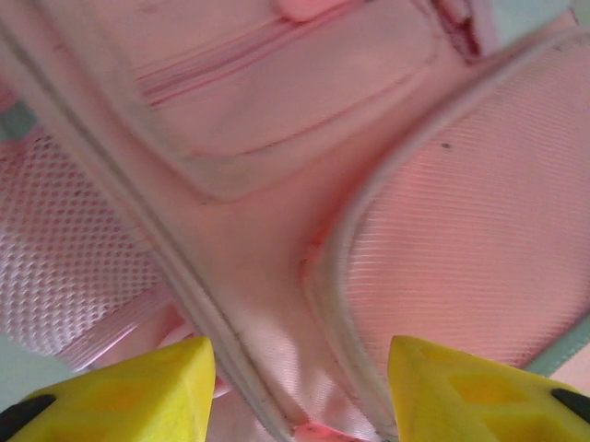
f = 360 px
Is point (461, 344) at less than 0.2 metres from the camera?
yes
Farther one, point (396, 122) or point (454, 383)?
point (396, 122)
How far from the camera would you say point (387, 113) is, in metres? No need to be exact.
0.13
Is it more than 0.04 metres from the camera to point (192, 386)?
yes
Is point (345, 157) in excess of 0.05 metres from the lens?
yes
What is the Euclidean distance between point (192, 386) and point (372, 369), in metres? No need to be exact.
0.06
